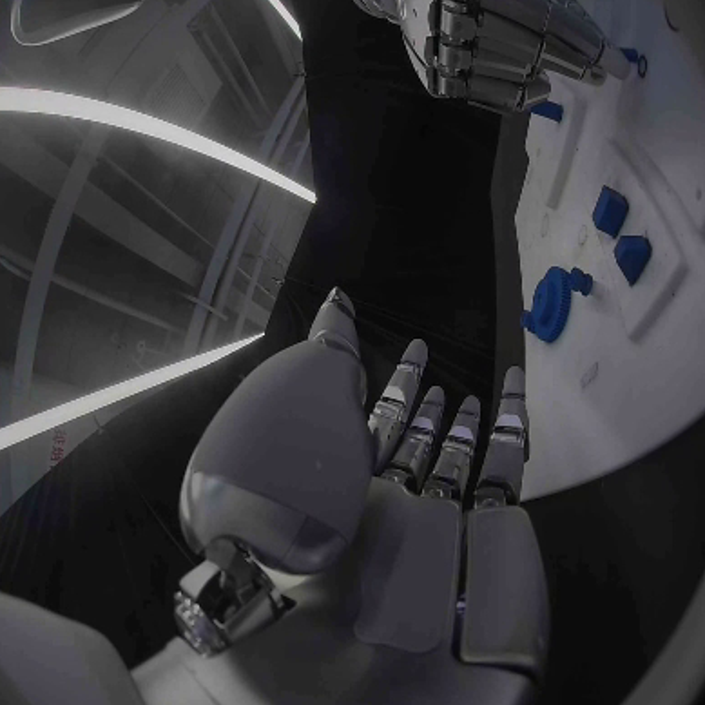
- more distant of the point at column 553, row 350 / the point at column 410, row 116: point at column 410, row 116
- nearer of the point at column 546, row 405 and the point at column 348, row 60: point at column 546, row 405
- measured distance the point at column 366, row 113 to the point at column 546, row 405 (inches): 56.0
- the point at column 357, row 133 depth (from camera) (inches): 47.7
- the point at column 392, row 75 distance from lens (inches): 35.8
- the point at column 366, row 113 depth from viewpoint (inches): 43.6
